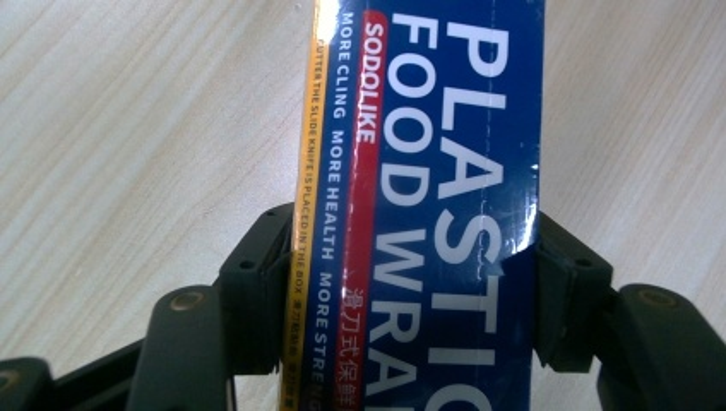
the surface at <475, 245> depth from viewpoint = 6.6 cm
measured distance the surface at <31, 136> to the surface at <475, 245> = 15.0 cm
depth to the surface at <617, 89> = 13.1 cm
